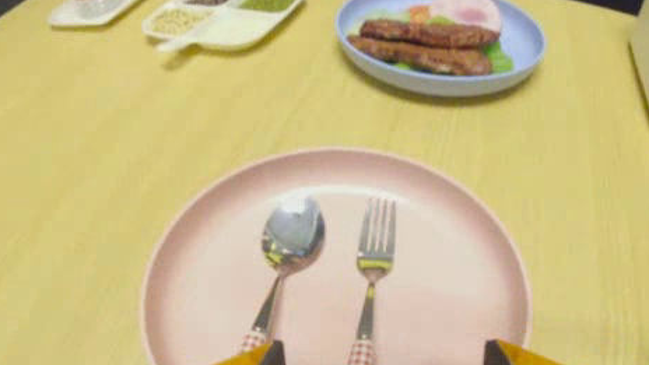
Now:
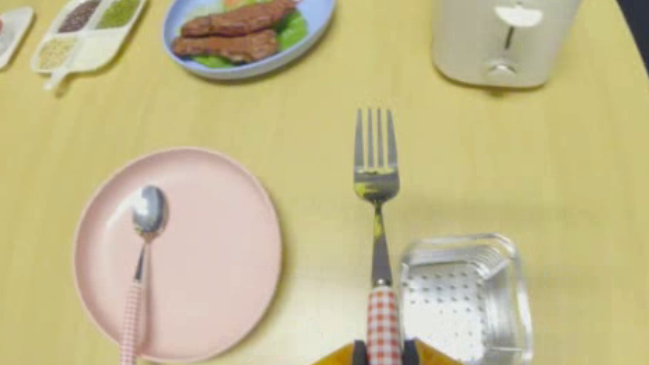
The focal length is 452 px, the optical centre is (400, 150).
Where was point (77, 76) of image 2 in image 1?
[202, 51]
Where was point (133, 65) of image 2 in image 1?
[283, 54]
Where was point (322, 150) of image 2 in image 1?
[547, 194]
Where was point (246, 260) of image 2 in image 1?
[452, 324]
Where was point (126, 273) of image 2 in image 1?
[240, 315]
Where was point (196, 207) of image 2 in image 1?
[369, 237]
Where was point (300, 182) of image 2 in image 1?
[523, 228]
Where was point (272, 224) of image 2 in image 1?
[499, 272]
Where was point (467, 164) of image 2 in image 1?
out of view
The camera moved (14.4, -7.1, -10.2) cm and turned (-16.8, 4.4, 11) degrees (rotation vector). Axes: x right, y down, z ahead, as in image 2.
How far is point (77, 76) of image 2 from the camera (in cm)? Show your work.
Match in image 1: (202, 51)
Lens distortion: too large to triangulate
Depth by eye ≈ 43.8 cm
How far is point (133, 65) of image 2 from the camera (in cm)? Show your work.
Match in image 1: (283, 54)
Lens distortion: too large to triangulate
Depth by eye ≈ 44.7 cm
